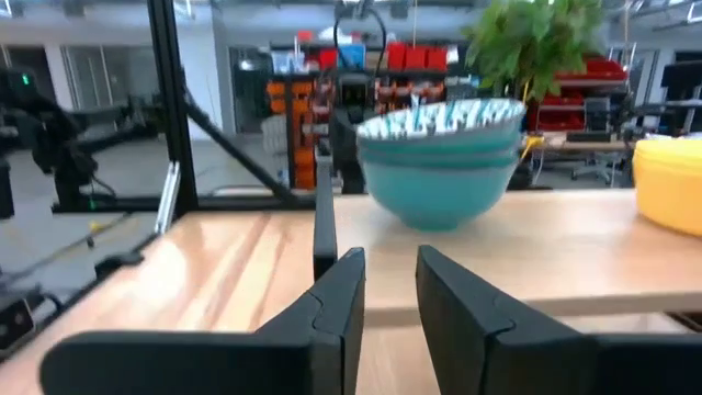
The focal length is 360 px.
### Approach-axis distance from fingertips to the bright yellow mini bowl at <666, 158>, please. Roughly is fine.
16 centimeters

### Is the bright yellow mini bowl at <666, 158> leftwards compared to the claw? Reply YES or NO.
NO

